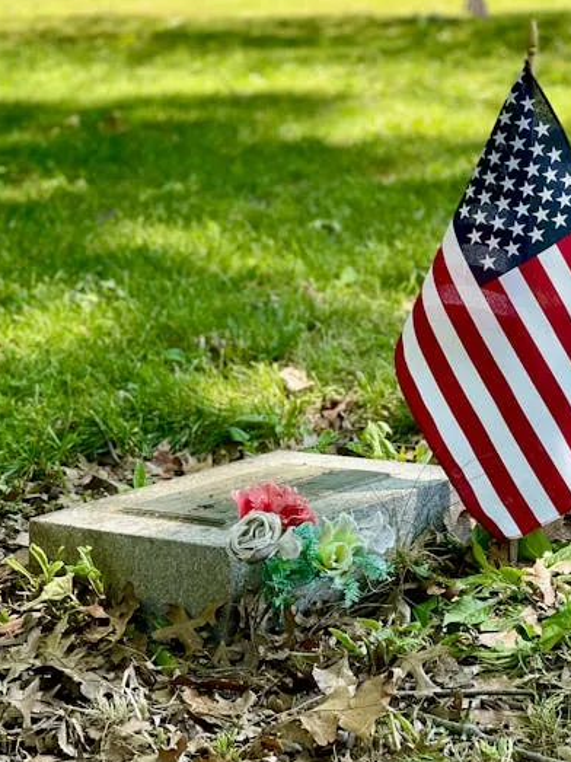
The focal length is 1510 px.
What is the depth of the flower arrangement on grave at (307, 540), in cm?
347.5
